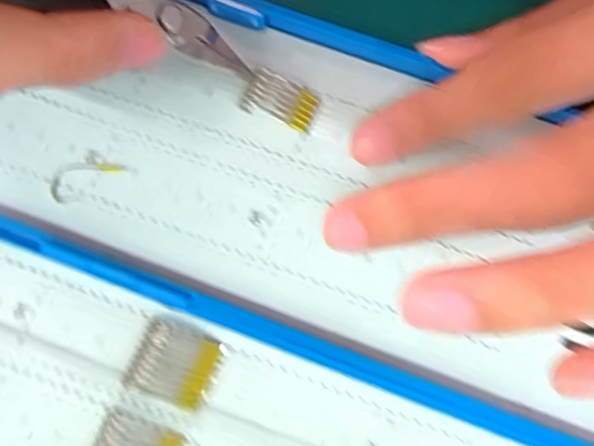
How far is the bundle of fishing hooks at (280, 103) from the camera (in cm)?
15.9
